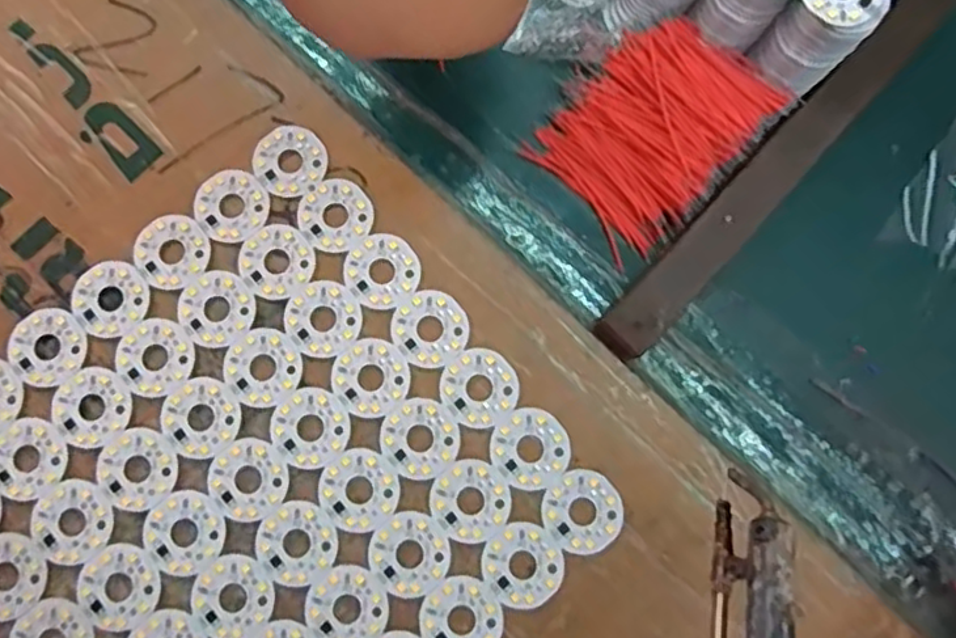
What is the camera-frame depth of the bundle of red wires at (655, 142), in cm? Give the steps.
Edges: (784, 89), (618, 266)
Real size across the view: about 10.2 cm
Size in pixels = sqrt((784 - 618)^2 + (266 - 89)^2) = 243 px
Focal length: about 760 px
Distance from the camera = focal length * real size / size in pixels = 760 * 10.2 / 243 = 31.9 cm
